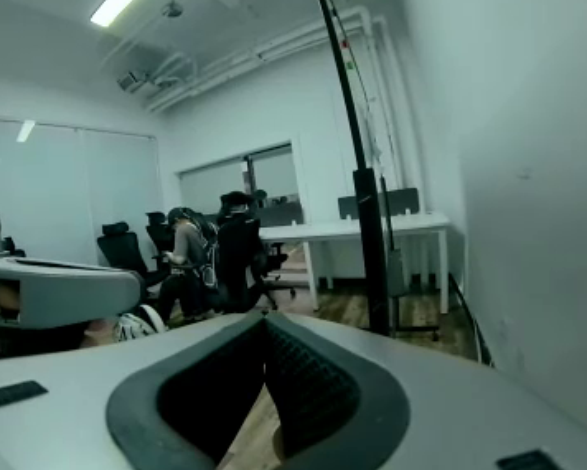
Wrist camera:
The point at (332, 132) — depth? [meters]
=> 2.63 meters
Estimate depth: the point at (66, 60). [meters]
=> 1.98 meters
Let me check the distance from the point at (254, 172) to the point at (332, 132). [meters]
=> 1.18 meters
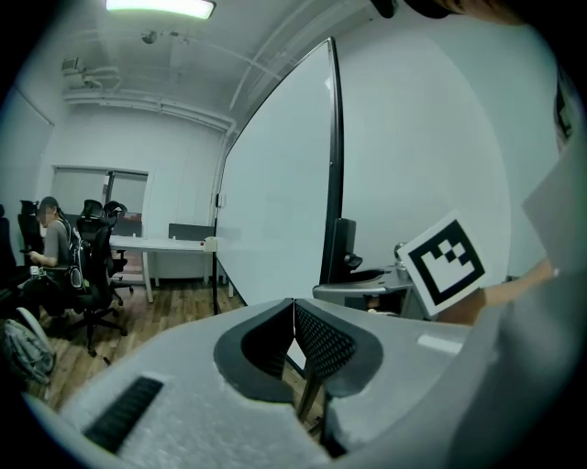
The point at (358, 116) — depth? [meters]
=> 0.73 meters
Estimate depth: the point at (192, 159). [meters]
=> 1.89 meters
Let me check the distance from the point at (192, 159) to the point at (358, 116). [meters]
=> 2.51 meters
